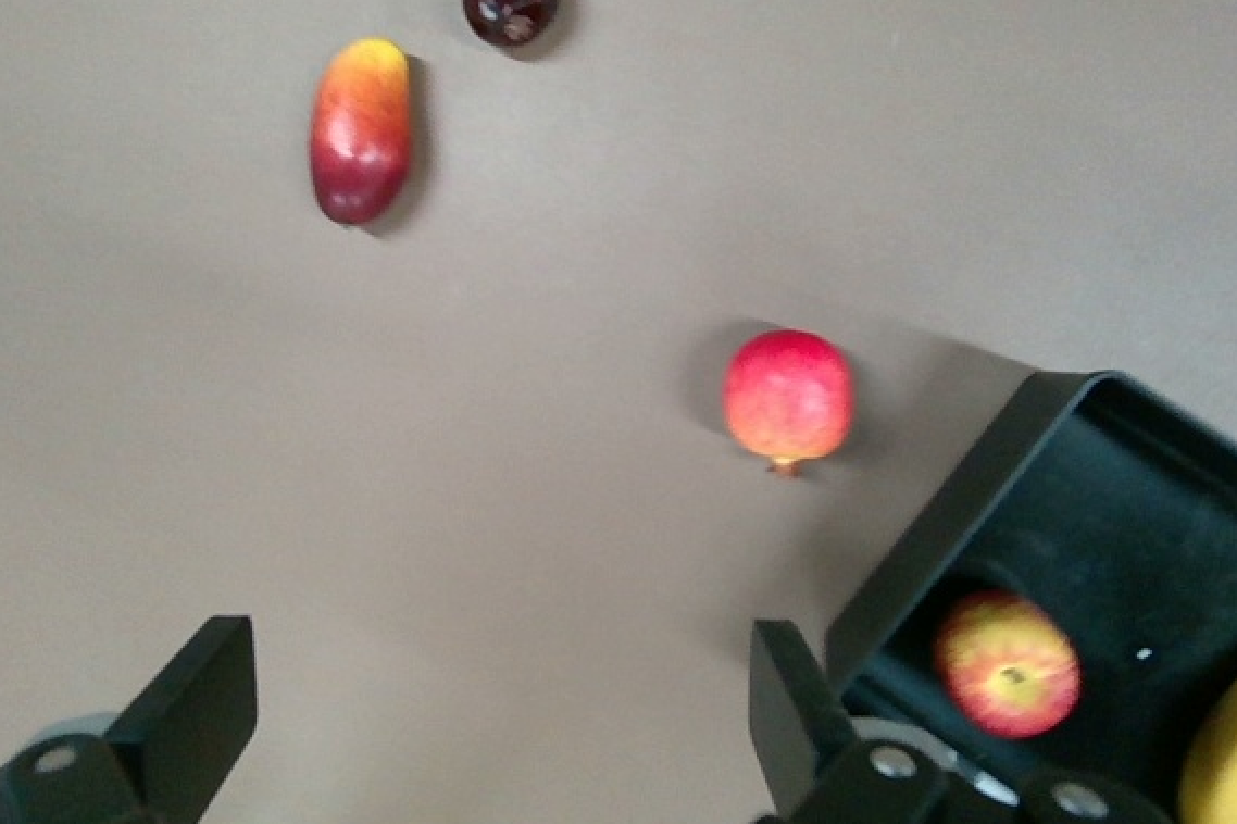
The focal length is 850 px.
Suppose this photo were printed on window glass so it reads correctly from indoors. Seen from outdoors, is the red fruit located at (x=788, y=394) to the left or right of the apple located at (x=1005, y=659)?
A: left B: right
B

Would a rightward swipe starting at the red fruit located at (x=788, y=394), as seen by the camera, head toward the apple?
A: no B: yes
B

Suppose the robot wants the box located at (x=1096, y=498) dead centre in its view. Should it rotate the camera left or right?
A: right B: left
A

Suppose the lens faces south horizontally: is the box located at (x=1096, y=498) more to the west or east of the image centre?
A: east B: west
B

If the photo is cropped starting at the upper edge, would the apple be removed before the red fruit located at (x=788, y=394)?
A: no B: yes
A

